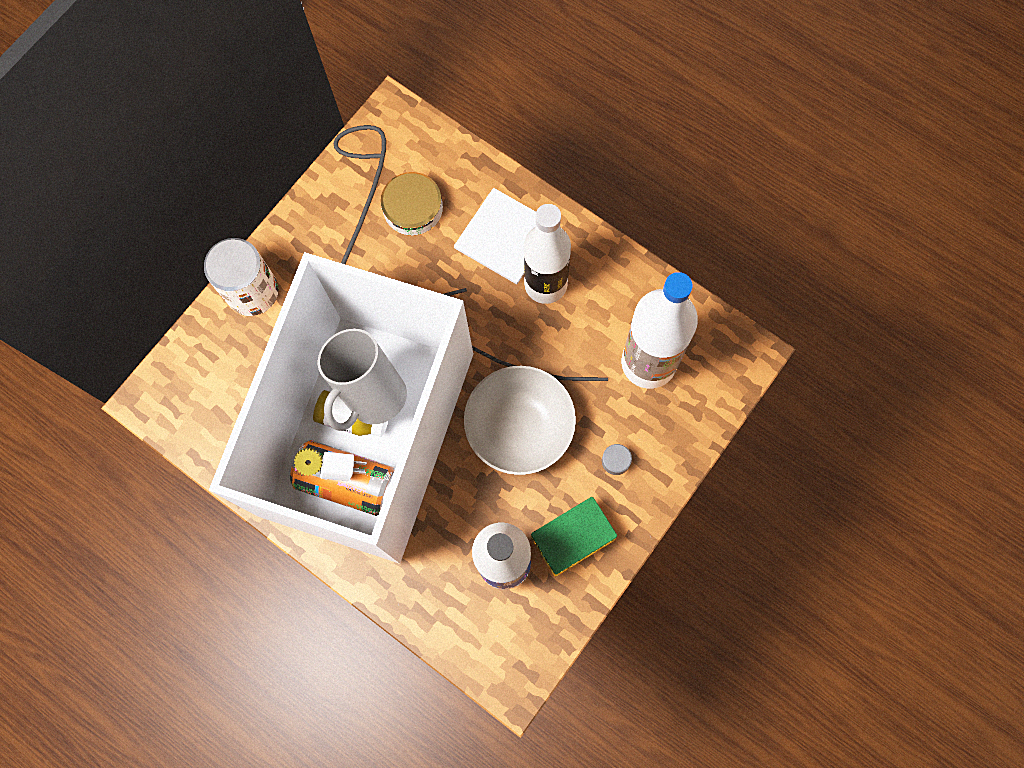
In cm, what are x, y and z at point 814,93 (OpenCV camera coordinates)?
(67.5, -64.8, 235.5)

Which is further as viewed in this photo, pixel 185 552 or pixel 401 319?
pixel 185 552

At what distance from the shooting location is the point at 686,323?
4.038 feet

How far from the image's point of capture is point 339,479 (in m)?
1.32

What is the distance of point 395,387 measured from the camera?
4.387 feet

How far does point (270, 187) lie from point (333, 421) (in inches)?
27.30

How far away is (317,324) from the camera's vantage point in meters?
1.37

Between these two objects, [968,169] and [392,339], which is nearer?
[392,339]

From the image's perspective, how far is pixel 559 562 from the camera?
1338 millimetres

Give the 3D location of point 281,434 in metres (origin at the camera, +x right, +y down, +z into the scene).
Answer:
(-0.297, 0.065, 1.361)

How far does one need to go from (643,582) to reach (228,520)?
84.2cm

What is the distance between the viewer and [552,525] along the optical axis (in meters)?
1.35

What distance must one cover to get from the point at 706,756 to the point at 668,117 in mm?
1344

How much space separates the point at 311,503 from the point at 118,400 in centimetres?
30.8

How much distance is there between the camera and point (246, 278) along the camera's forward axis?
1368mm

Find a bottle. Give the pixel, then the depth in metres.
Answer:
(660,333), 1.234 metres

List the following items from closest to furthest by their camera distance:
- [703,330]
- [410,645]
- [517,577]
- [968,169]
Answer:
[517,577] → [410,645] → [703,330] → [968,169]

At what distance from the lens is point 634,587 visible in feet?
6.84
